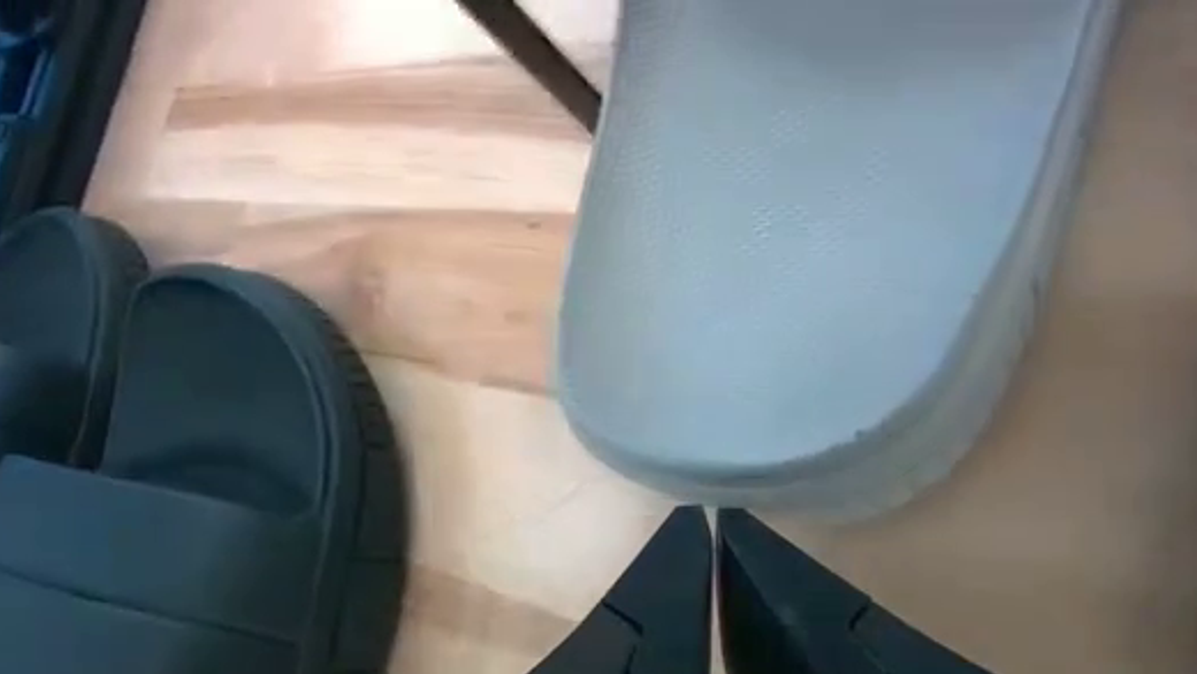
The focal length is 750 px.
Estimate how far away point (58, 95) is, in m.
0.293
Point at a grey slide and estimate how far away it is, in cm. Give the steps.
Location: (841, 139)
Edges: (586, 187), (1047, 279)
Span in pixels = sqrt((1047 - 586)**2 + (279 - 187)**2) = 470 px
Real span ~ 7.8 cm
Distance = focal length * real span / span in pixels = 750 * 7.8 / 470 = 12.4 cm
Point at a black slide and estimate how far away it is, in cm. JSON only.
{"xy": [171, 583], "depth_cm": 15.1}
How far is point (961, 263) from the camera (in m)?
0.110
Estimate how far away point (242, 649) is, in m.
0.151
